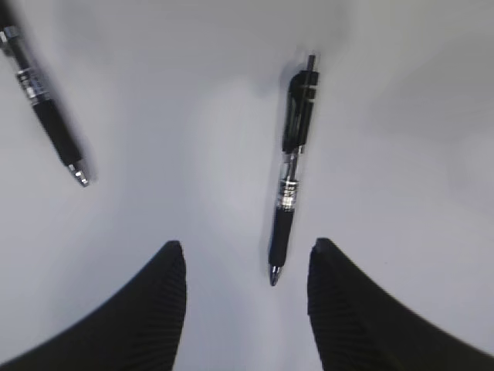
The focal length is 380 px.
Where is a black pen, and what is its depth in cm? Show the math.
Location: (28, 73)
Opposite edges: (29, 99), (48, 90)
Size in pixels = √((48 − 29)² + (99 − 90)²) = 21 px
Actual size ≈ 1.2 cm
Depth = focal length × actual size ÷ size in pixels = 380 × 1.2 ÷ 21 = 21.7 cm
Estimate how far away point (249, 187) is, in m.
0.242
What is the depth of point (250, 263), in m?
0.255
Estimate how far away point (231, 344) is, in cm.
27.0
